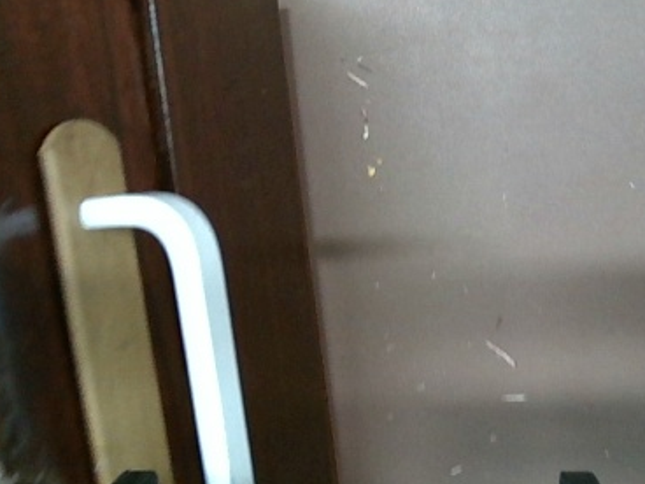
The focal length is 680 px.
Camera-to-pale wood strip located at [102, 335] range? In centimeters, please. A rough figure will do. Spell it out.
eighteen centimetres
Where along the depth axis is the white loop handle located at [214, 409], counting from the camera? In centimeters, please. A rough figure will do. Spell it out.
eighteen centimetres
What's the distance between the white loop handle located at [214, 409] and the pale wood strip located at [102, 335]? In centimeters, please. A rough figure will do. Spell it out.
three centimetres
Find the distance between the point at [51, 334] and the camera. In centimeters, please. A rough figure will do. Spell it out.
seventeen centimetres
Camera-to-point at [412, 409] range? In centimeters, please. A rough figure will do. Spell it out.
thirty-three centimetres
